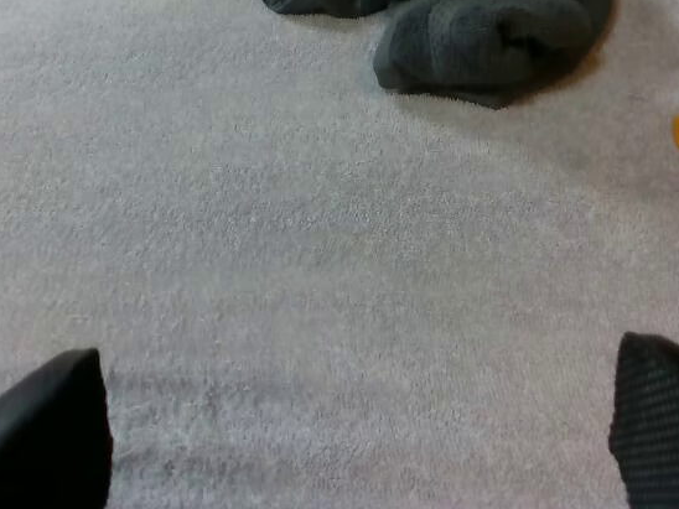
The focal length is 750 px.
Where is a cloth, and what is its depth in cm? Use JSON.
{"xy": [493, 37], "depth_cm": 42.2}
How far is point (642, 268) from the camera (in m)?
0.381
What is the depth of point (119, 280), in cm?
43.5
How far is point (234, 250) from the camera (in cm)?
43.4
